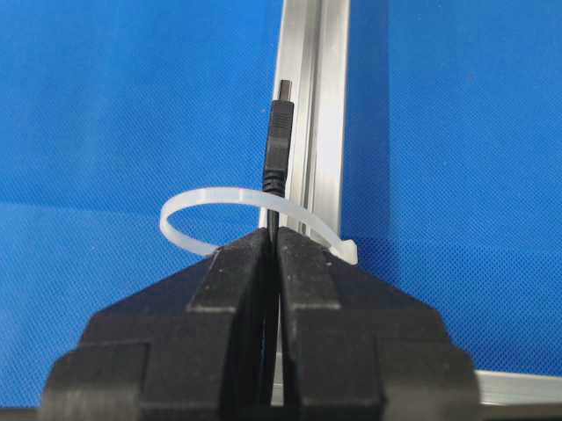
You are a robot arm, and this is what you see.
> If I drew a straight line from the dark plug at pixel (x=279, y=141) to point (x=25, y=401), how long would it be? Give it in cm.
approximately 13.1 cm
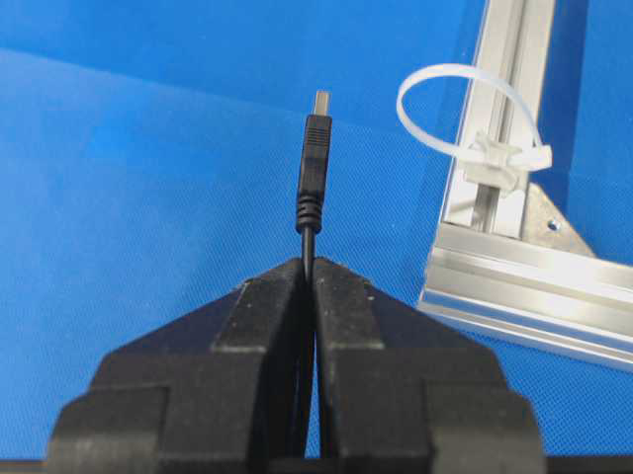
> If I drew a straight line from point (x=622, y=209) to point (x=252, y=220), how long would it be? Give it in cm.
approximately 15.8 cm
